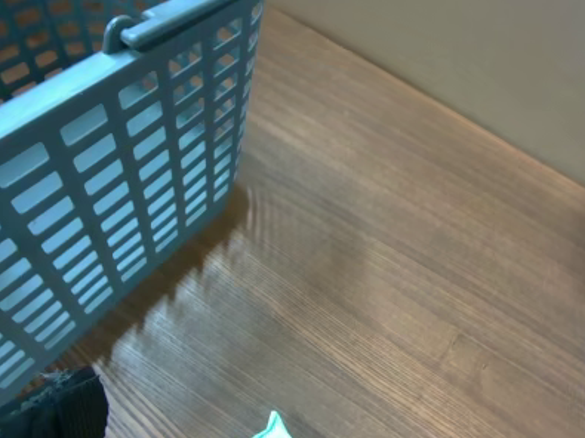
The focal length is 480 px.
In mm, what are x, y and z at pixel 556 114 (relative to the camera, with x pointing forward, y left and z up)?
(547, -319, 127)

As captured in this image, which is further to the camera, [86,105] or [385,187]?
[385,187]

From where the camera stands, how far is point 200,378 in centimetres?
42.2

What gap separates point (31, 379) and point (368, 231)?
327 mm

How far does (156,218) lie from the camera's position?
388 mm

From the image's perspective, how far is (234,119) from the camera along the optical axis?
0.395 m

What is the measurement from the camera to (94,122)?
0.256 m

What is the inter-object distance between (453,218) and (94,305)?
0.374 metres

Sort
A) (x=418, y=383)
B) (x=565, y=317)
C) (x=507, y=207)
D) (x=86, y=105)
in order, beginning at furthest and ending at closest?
(x=507, y=207) > (x=565, y=317) > (x=418, y=383) > (x=86, y=105)

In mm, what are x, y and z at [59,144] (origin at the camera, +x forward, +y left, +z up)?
(247, 111, 36)

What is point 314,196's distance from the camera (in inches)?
21.28

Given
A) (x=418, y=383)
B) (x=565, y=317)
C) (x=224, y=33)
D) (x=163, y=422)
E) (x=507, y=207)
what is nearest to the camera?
(x=224, y=33)

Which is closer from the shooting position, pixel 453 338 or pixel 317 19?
pixel 453 338

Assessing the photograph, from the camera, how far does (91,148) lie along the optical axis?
0.272 m

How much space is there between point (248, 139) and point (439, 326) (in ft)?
0.999

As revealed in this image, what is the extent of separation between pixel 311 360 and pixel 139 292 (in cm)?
17.1

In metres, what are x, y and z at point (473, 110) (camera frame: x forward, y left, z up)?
(0.622, -0.243, 0.147)

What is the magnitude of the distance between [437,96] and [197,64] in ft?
1.428

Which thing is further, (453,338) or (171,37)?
(453,338)

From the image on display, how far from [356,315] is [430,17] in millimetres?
379

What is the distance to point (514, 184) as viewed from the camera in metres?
0.574

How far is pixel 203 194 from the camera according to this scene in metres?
0.435

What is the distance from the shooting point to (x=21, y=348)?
0.347 metres
